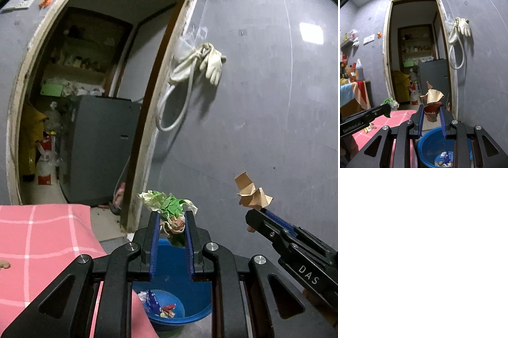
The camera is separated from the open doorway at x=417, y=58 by 2023 millimetres.
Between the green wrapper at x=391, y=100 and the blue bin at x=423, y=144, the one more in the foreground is the green wrapper.
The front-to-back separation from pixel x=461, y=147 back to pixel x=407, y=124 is 34 millimetres.
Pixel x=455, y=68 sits 707 millimetres from the camera.
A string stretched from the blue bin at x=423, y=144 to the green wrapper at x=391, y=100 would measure 309 millimetres.
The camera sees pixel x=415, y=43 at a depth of 1964 millimetres.
